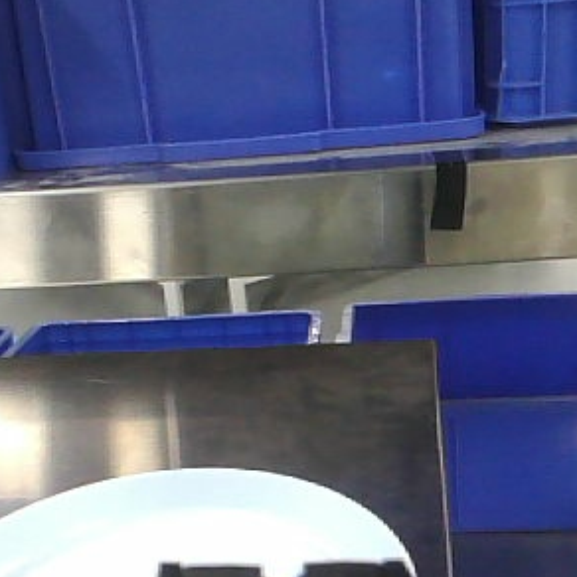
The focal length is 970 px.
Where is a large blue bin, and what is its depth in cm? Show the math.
Location: (182, 42)
Endpoints: (21, 47), (471, 20)
Size in the image = √((471 - 21)² + (47 - 20)²) = 451 px
Physical size ≈ 32.4 cm
Distance = focal length · physical size / size in the image = 970 · 32.4 / 451 = 69.7 cm
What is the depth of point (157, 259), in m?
0.565
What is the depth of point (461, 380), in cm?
136.2
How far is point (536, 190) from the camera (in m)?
0.520
